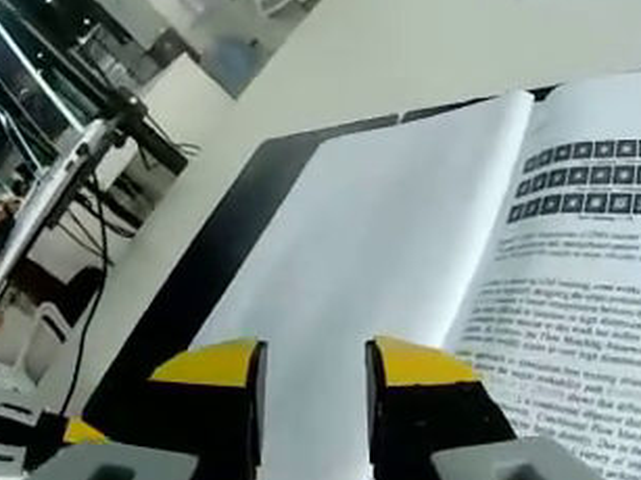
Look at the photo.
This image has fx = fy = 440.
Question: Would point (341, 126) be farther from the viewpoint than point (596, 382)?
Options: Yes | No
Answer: Yes

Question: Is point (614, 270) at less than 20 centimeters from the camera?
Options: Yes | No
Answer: Yes

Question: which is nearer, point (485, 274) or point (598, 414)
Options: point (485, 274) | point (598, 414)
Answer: point (598, 414)

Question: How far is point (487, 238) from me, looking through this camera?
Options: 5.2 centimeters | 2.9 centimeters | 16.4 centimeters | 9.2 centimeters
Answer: 16.4 centimeters

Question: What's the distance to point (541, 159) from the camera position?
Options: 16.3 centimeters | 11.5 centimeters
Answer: 16.3 centimeters

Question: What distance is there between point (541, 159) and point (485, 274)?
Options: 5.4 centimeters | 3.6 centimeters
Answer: 5.4 centimeters

